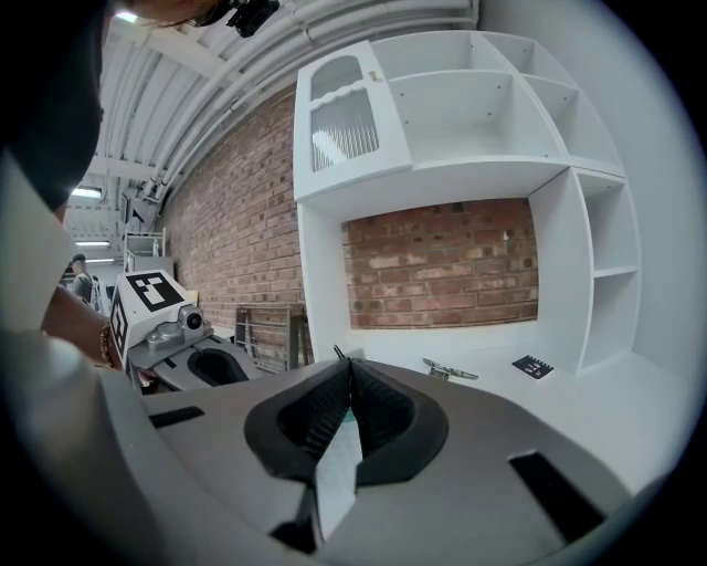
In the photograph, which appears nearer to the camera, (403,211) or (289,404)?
(289,404)

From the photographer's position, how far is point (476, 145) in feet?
1.38

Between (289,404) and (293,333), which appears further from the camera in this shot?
(293,333)

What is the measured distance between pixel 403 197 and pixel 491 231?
37.1 cm

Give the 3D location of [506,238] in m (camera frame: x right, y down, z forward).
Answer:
(0.570, -0.156, 0.483)

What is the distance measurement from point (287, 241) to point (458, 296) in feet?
2.70

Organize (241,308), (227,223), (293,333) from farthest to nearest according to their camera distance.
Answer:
(227,223), (241,308), (293,333)

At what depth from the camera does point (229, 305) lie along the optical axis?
42.16 inches

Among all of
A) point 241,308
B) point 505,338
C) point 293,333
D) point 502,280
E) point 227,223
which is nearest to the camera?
point 505,338

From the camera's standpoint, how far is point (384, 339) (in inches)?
22.81

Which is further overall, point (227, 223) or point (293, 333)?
point (227, 223)

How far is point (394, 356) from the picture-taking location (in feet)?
1.84

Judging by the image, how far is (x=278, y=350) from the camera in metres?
0.91

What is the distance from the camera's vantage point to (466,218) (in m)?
0.53

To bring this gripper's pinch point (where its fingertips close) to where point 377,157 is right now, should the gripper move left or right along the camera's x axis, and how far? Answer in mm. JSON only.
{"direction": "right", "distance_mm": 59}

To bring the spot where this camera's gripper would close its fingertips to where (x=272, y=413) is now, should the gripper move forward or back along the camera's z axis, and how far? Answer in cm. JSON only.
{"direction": "back", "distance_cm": 6.2}

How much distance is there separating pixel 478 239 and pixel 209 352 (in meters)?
0.76

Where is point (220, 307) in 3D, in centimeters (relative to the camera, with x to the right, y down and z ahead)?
(-107.0, 22.4, 112.7)

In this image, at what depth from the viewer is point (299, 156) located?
38.9 cm

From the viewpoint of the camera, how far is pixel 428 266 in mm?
599

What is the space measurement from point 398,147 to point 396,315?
0.56m

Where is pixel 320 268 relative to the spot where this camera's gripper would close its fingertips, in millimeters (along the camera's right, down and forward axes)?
(-89, -88, 379)

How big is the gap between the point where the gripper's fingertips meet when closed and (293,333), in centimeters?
70.1

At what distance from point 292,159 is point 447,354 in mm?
1172

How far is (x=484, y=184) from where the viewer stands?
0.34 meters

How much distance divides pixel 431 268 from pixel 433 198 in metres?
0.25

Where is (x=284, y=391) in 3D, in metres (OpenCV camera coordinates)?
(-0.029, 0.047, 0.060)
